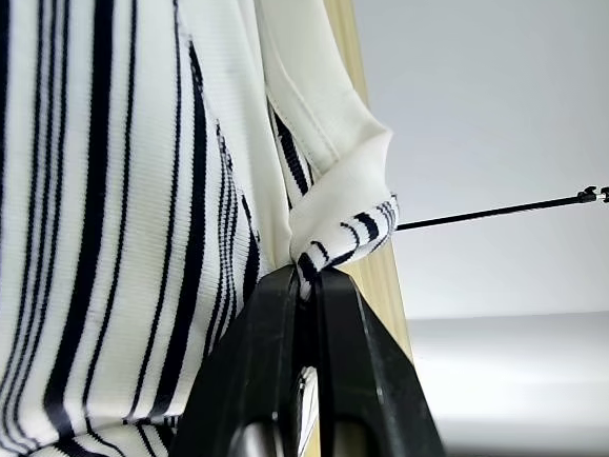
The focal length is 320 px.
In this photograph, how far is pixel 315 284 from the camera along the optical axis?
2.95 inches

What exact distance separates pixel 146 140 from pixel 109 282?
0.105ft

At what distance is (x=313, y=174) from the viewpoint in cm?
12.8

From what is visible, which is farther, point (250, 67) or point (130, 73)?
point (250, 67)

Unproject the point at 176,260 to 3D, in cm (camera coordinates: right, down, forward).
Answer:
(-3.1, 0.8, 7.8)

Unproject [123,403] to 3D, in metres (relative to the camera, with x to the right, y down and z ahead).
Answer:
(-0.041, 0.040, 0.071)

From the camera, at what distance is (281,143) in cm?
12.6

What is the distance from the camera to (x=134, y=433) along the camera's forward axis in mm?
71

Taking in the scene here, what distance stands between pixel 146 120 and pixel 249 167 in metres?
0.04

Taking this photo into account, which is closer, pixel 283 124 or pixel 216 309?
pixel 216 309

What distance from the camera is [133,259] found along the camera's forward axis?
7.2 centimetres

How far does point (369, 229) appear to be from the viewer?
0.330ft

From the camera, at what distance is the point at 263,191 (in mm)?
104

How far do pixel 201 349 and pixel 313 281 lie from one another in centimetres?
3.4

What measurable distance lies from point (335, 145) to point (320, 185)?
0.02m

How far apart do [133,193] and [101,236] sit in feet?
0.04

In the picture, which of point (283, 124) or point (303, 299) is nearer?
point (303, 299)

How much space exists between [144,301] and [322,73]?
4.34 inches

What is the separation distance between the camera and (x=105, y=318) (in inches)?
2.71

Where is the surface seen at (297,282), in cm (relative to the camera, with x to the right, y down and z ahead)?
(-0.2, 1.3, 7.5)

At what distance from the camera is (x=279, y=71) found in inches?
5.24
